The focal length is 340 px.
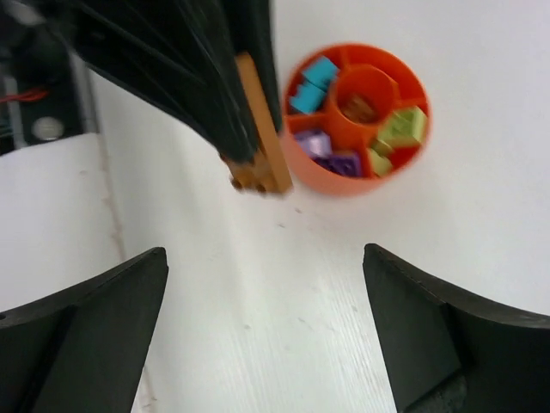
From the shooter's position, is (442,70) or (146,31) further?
(442,70)

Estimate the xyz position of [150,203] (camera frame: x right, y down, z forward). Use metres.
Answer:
(-0.147, -0.007, 0.396)

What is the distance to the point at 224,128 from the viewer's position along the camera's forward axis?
13.3 cm

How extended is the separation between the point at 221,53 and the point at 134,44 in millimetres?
36

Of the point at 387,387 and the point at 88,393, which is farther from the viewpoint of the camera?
the point at 387,387

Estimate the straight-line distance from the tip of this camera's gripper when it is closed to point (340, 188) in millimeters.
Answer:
214

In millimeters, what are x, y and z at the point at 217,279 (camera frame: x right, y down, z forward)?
(-66, 79, 383)

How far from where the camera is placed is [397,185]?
1.370 feet

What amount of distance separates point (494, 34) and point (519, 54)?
44 mm

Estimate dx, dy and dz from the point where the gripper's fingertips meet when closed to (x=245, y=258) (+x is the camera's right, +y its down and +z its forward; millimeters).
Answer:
(-31, 37, 240)

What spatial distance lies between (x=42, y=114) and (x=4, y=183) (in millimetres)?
92

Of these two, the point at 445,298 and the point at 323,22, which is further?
the point at 323,22

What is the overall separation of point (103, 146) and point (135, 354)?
1.166 feet

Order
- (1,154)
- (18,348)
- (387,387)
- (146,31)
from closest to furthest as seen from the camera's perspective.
(18,348) < (146,31) < (387,387) < (1,154)

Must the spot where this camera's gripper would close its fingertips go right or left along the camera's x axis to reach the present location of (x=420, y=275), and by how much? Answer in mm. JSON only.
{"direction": "right", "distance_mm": 49}

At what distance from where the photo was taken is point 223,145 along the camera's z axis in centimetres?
14.1

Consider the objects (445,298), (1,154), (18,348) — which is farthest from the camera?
(1,154)

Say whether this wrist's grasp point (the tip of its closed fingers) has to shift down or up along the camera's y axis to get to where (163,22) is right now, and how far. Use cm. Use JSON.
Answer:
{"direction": "up", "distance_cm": 8.2}

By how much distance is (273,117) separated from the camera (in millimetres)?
145

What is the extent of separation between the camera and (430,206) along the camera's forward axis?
41.5 centimetres

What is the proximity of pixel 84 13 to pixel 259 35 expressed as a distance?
61mm

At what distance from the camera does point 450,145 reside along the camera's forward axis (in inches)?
17.02

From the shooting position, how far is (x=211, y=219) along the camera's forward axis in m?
0.396

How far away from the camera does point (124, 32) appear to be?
0.120 m

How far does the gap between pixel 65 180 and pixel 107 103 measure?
107 mm

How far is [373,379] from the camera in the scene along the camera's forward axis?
1.215 feet

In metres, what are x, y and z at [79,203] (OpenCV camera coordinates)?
(-0.228, -0.006, 0.390)
